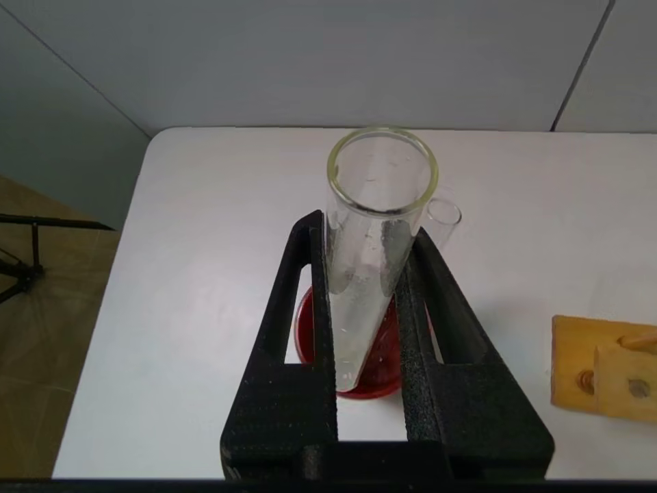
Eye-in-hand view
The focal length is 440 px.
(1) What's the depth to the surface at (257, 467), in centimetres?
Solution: 6.9 cm
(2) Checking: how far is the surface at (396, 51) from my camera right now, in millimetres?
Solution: 310 mm
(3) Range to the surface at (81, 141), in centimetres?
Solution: 55.0 cm
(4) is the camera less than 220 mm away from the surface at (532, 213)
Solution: no
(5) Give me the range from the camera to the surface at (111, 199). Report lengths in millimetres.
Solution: 793 mm
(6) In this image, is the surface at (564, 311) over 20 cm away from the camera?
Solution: yes
